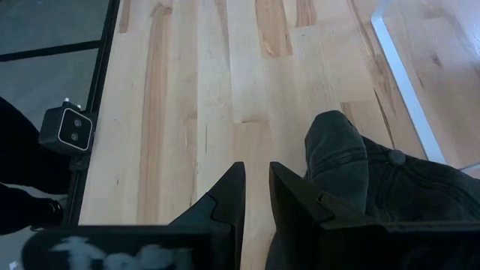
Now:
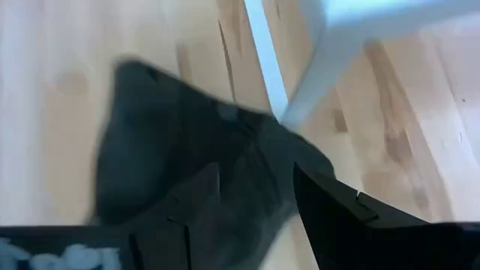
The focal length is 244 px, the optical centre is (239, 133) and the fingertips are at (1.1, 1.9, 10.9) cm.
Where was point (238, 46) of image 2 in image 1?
[392, 107]
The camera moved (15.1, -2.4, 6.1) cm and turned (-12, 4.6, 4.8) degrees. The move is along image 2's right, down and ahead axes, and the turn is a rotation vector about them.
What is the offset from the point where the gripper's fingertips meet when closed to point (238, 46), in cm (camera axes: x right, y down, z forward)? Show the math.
In image 1: (392, 107)
Lens distortion: small
Without the rotation = (392, 107) rotated by (12, -4.6, -4.8) degrees = (368, 44)
Disparity in x = 368 - 238 = 130 px
Pixels from centre = 368 - 239 = 129 px
Depth = (focal length * move right - pixels from centre * move ahead) / disparity = (244 * 15.1 - 129 * 6.1) / 130 = (3684.4 - 786.9) / 130 = 2897.5 / 130 = 22.3 cm
Right of the camera = (x - centre x) * depth / focal length = (238 - 239) * 22.3 / 244 = -0.1 cm
Down from the camera = (y - centre y) * depth / focal length = (46 - 133) * 22.3 / 244 = -8.0 cm
From the fingertips = (right, down, depth) - fingertips = (-0.1, -8.0, 22.3) - (1.1, 1.9, 10.9) = (-1.2, -9.9, 11.4) cm
Between the fingers? no
